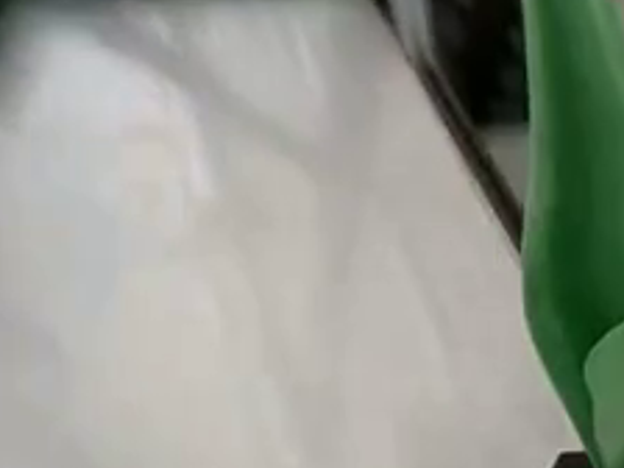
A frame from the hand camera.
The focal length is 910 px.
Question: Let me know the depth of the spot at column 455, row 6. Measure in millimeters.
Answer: Looks like 847 millimeters.

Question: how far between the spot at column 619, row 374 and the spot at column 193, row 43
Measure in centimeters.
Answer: I'd say 66.9 centimeters.

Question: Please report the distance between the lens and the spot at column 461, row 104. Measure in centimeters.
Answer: 70.2 centimeters or so.

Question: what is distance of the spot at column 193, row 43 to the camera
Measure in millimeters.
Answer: Looks like 728 millimeters.

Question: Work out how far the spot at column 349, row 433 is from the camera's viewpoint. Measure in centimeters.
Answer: Its depth is about 48.8 centimeters.

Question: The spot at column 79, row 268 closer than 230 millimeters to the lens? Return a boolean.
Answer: False

